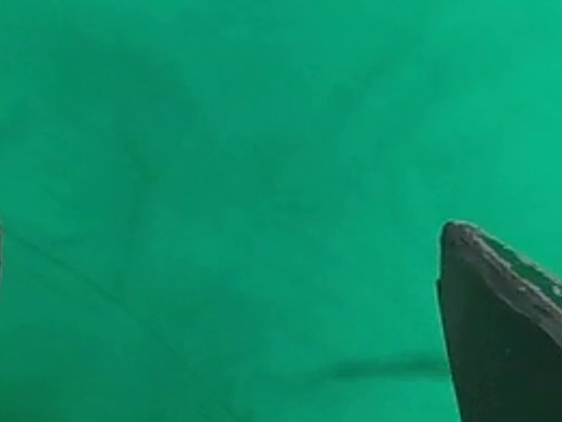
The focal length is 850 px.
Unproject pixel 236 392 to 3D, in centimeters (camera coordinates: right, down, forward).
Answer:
(-1.6, 6.6, 31.6)

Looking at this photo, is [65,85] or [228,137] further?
[228,137]

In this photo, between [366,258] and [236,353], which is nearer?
[236,353]

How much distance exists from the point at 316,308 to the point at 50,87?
0.130m

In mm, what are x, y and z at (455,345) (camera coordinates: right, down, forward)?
(29, 22, 145)

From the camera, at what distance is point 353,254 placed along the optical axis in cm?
34.0

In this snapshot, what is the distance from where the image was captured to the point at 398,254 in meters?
0.351

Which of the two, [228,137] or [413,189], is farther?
[413,189]

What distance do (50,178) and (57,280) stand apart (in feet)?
0.114

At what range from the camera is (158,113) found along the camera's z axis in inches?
11.85

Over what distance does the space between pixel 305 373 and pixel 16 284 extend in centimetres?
11.4

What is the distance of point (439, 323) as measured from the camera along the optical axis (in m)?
0.360

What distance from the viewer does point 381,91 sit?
1.130ft

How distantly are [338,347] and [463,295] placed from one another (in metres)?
0.202

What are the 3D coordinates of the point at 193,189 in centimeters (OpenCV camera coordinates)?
(-3.2, -0.8, 30.8)

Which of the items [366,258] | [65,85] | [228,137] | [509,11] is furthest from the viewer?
[509,11]

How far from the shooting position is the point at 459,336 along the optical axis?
141 mm

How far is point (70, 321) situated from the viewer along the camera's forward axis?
291mm

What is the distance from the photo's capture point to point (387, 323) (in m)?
0.347

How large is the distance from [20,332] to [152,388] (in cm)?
5.1

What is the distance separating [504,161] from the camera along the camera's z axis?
37.6cm

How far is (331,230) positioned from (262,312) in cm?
4.3

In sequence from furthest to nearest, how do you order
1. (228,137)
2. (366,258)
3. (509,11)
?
1. (509,11)
2. (366,258)
3. (228,137)
